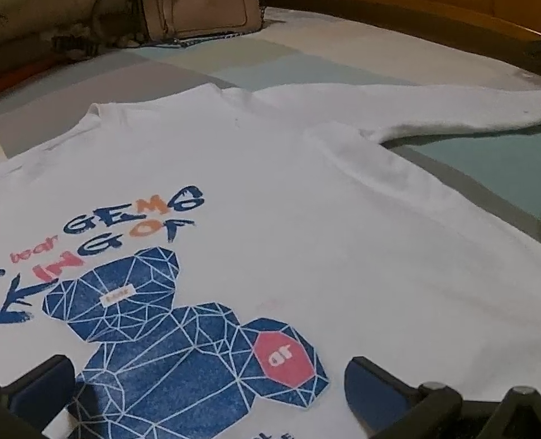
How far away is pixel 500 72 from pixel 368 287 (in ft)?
1.837

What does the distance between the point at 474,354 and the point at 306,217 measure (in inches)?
4.48

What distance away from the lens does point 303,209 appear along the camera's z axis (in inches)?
9.18

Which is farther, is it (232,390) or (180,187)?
(180,187)

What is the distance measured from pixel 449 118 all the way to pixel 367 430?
301 millimetres

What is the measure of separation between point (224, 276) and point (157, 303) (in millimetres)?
34

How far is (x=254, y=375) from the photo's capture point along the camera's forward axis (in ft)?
0.487

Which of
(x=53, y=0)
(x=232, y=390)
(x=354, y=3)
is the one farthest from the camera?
(x=354, y=3)

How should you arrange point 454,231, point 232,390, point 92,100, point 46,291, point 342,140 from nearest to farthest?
point 232,390 → point 46,291 → point 454,231 → point 342,140 → point 92,100

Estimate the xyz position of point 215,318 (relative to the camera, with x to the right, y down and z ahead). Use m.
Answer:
(-0.023, 0.042, 0.171)

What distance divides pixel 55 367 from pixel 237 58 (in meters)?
0.483

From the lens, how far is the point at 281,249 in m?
0.207

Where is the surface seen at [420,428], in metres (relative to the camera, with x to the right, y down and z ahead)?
(0.034, 0.043, 0.077)

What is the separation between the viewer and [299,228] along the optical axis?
22.0cm

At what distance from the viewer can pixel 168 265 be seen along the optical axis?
0.644 feet

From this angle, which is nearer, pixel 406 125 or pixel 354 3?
pixel 406 125

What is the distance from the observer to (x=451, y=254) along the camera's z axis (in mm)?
206

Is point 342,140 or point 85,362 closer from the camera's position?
point 85,362

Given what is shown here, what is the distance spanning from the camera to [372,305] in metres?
0.178

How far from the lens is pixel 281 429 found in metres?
0.131

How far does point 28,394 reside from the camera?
0.094 metres

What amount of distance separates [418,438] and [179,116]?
318 mm

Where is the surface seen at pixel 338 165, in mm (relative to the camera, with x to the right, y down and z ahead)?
(45, -36, 272)
